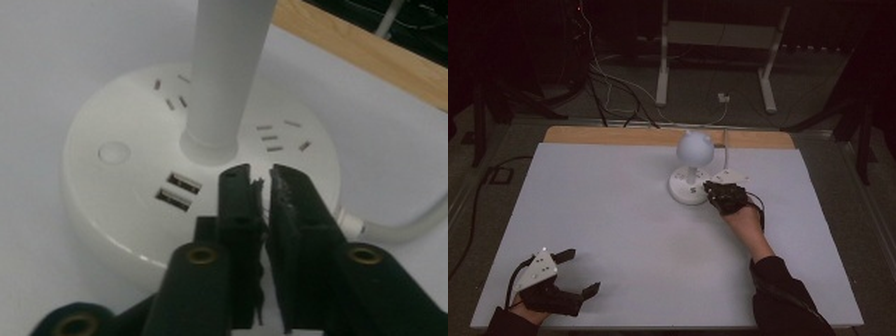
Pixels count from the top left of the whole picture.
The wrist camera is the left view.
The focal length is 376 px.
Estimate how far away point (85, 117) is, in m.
0.155
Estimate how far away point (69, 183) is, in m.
0.135
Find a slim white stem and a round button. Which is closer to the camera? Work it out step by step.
Slim white stem: pixel (230, 55), depth ≈ 11.4 cm
Round button: pixel (112, 152), depth ≈ 14.6 cm
Comparison: 11.4 < 14.6
Answer: slim white stem
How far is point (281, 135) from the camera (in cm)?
16.7
